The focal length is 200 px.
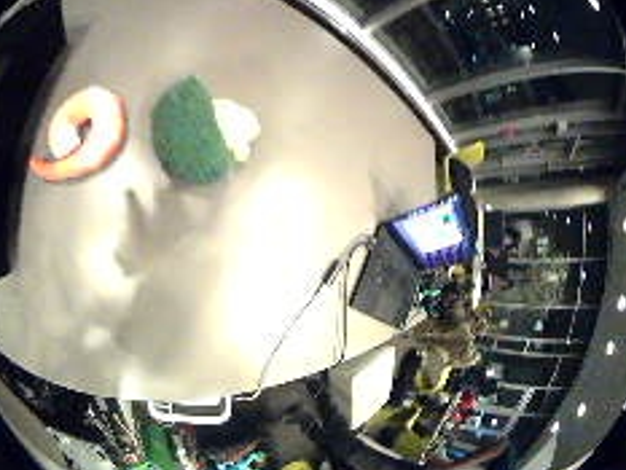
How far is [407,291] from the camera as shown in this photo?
2.233 ft

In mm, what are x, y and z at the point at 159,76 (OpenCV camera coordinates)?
(-251, -251, 212)

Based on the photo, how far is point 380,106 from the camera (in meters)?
0.590

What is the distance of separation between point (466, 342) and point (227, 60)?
1.763 meters

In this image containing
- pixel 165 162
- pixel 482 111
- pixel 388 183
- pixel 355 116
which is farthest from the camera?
pixel 482 111

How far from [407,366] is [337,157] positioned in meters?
2.741

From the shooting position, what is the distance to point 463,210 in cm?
46.2

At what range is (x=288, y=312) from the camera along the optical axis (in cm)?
39.4

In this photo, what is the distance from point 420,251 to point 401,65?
2.162 m

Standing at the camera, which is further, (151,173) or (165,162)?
(151,173)

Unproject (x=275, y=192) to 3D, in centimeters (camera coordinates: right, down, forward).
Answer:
(-7.0, -7.9, 36.7)

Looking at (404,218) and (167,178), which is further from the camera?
(404,218)

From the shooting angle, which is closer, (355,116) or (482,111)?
(355,116)

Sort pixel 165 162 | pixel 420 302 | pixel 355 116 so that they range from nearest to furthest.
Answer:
1. pixel 165 162
2. pixel 355 116
3. pixel 420 302

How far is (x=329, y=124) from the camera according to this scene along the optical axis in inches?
17.60

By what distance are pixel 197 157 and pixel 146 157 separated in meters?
0.114

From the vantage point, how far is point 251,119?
0.936 feet

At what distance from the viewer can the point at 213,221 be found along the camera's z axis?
11.75 inches

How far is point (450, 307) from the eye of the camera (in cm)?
123.6

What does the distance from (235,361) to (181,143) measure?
14.11 inches

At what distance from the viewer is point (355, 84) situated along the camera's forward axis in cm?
51.0

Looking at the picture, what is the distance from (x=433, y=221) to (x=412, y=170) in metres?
0.305

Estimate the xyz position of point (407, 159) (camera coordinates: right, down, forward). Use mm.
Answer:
(362, -281, 700)
